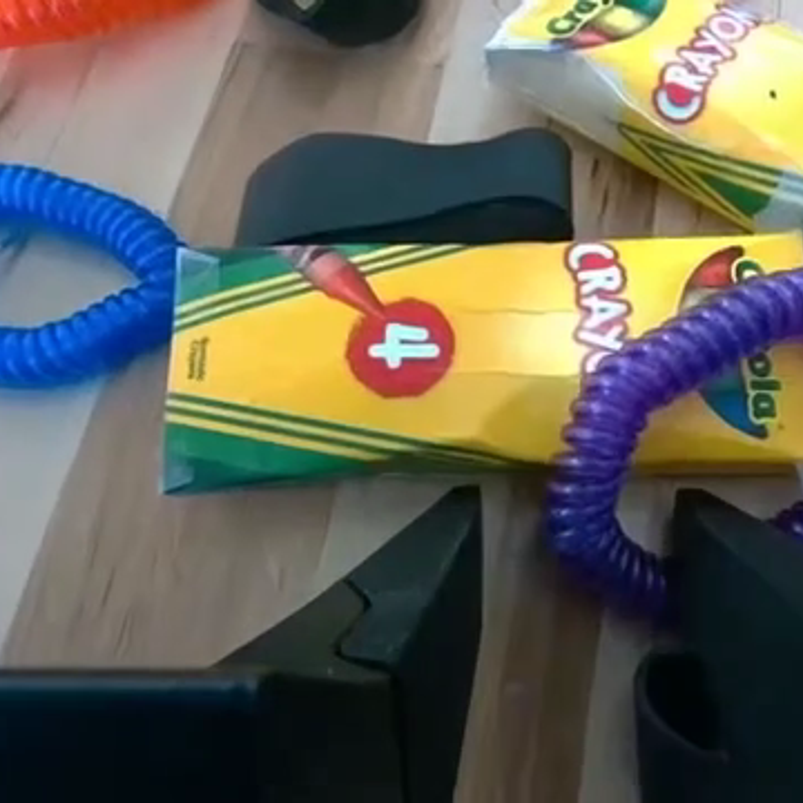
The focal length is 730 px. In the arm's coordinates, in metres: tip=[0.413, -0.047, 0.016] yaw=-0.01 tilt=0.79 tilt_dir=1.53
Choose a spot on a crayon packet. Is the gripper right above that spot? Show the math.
Crayon packet: at (462, 355)
Going straight down, the gripper lands at: (578, 532)
Error right in the picture ≈ -0.017 m
Error up in the picture ≈ 0.020 m
Picture right, in the arm's axes = (cos(yaw), sin(yaw)) = (cos(-0.01), sin(-0.01)) = (1.000, -0.010)
Picture up, in the arm's axes = (-sin(yaw), cos(yaw)) = (0.010, 1.000)
Move = error right * picture right + error up * picture up = -0.017 * (1.000, -0.010) + 0.020 * (0.010, 1.000) = (-0.017, 0.020) m
New position = tip + move = (0.413, -0.047) + (-0.017, 0.020) = (0.396, -0.027) m
Distance to move = sqrt((-0.017)^2 + 0.020^2) = 0.026 m
Lined up (within 0.02 m)? 0.026 >= 0.02, so no
